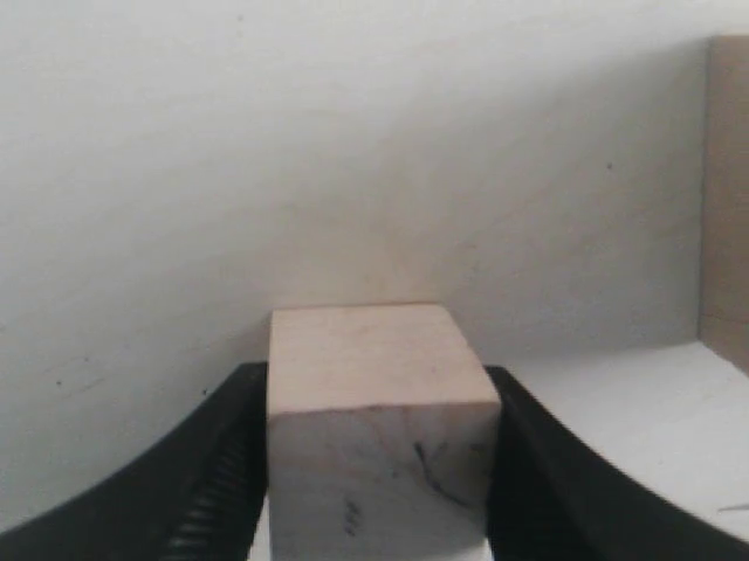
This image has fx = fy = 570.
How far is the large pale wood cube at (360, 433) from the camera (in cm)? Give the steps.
True size ≈ 3.9 cm
Edges: (268, 433), (496, 433)
Size in the image = 496 - 268 = 228 px
Distance from the camera = focal length * true size / size in the image = 570 * 3.9 / 228 = 9.8 cm
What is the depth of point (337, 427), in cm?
9.6
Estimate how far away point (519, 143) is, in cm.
12.5
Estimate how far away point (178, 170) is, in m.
0.115
